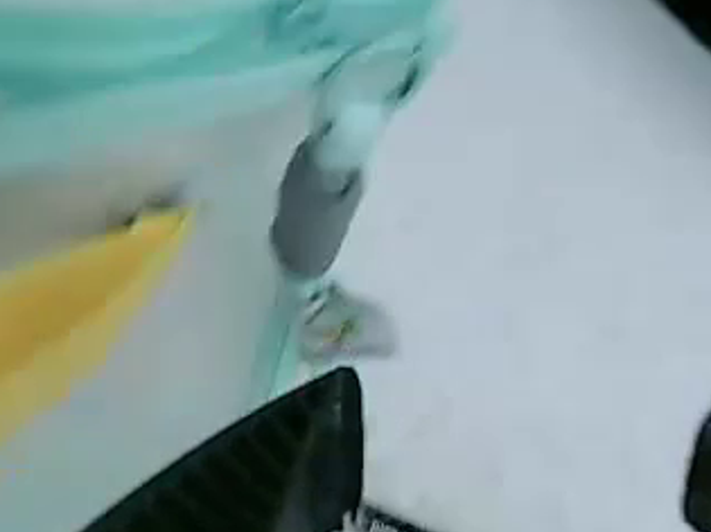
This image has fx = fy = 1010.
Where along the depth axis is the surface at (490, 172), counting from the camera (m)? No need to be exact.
0.44 metres or so.

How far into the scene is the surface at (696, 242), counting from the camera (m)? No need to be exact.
The depth is 0.45 metres.

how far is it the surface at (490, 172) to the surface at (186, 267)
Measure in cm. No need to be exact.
Roughly 14 centimetres.

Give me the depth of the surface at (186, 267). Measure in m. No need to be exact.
0.39 metres or so.

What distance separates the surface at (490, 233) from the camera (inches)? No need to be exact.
The camera is 17 inches from the surface at (490, 233).

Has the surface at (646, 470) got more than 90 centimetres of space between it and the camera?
nope

